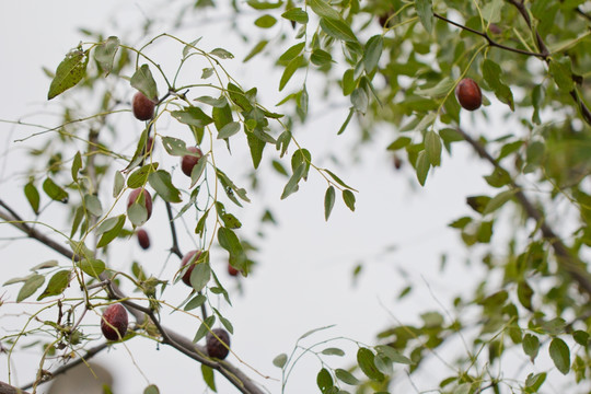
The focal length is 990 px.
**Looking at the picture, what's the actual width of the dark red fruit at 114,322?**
0.018 m

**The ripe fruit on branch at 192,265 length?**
0.026 m

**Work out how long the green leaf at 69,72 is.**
0.041 m

